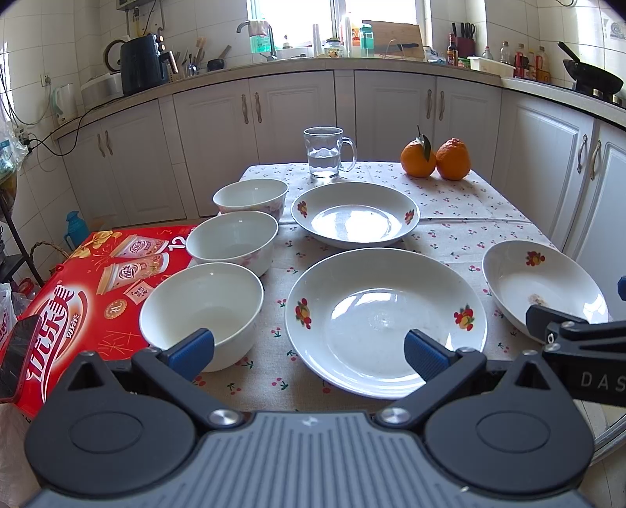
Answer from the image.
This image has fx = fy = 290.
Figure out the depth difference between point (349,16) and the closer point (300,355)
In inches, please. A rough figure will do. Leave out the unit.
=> 42
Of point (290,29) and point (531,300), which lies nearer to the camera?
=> point (531,300)
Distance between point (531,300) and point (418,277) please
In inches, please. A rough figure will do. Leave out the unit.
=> 6
